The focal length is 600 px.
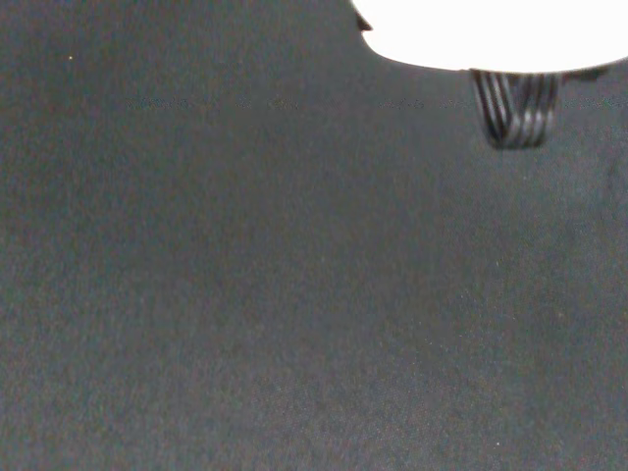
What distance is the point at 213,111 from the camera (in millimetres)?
212

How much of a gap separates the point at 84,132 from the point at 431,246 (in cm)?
12.7

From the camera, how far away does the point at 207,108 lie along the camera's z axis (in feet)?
0.69

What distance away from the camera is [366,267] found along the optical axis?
0.21 meters

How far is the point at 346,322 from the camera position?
8.22 inches

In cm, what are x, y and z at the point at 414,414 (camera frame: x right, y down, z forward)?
(3.4, 6.2, 20.8)

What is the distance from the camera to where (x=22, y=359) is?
20.6 cm

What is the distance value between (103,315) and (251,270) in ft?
0.17

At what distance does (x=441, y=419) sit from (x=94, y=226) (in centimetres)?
13.7

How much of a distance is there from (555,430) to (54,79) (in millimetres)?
212

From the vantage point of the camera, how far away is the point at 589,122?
214 millimetres

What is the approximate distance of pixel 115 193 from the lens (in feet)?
0.69

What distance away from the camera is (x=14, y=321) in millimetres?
206

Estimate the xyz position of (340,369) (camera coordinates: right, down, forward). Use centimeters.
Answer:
(0.8, 4.6, 20.8)

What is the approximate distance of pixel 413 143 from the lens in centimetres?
21.3

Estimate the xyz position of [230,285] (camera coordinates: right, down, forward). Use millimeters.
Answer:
(-30, 17, 209)

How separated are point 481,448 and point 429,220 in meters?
0.08

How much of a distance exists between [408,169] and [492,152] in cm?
3.0
